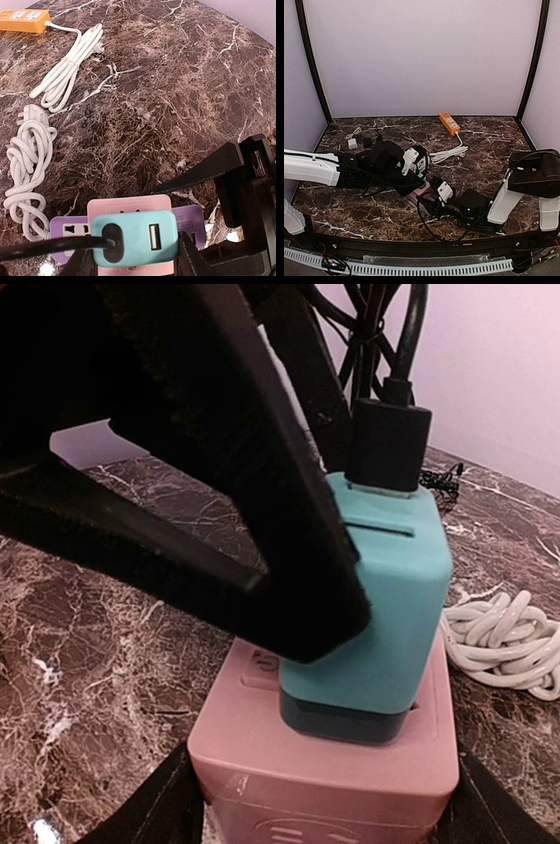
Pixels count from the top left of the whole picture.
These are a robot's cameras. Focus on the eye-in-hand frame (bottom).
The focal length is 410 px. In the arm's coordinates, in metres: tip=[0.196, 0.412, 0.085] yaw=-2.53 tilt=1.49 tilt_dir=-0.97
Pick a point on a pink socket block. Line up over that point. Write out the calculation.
Pink socket block: pixel (332, 760)
Going straight down, the gripper lands at: (321, 766)
Error right in the picture: about 0.001 m
Error up in the picture: about -0.008 m
Picture right, in the arm's axes = (cos(yaw), sin(yaw)) = (cos(-2.53), sin(-2.53)) = (-0.819, -0.574)
Picture up, in the arm's axes = (-sin(yaw), cos(yaw)) = (0.574, -0.819)
Move = error right * picture right + error up * picture up = 0.001 * (-0.819, -0.574) + (-0.008) * (0.574, -0.819) = (-0.005, 0.006) m
Target = tip + move = (0.196, 0.412) + (-0.005, 0.006) = (0.191, 0.418) m
Length of the move = sqrt((-0.005)^2 + 0.006^2) = 0.008 m
Already lined up (within 0.02 m)? 0.008 < 0.02, so yes
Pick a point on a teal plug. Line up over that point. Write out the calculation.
Teal plug: pixel (398, 607)
Going straight down, the gripper lands at: (321, 766)
Error right in the picture: about 0.009 m
Error up in the picture: about -0.004 m
Picture right, in the arm's axes = (cos(yaw), sin(yaw)) = (cos(-2.53), sin(-2.53)) = (-0.819, -0.574)
Picture up, in the arm's axes = (-sin(yaw), cos(yaw)) = (0.574, -0.819)
Move = error right * picture right + error up * picture up = 0.009 * (-0.819, -0.574) + (-0.004) * (0.574, -0.819) = (-0.010, -0.002) m
Target = tip + move = (0.196, 0.412) + (-0.010, -0.002) = (0.186, 0.410) m
Length of the move = sqrt((-0.010)^2 + (-0.002)^2) = 0.010 m
Already lined up (within 0.02 m)? 0.010 < 0.02, so yes
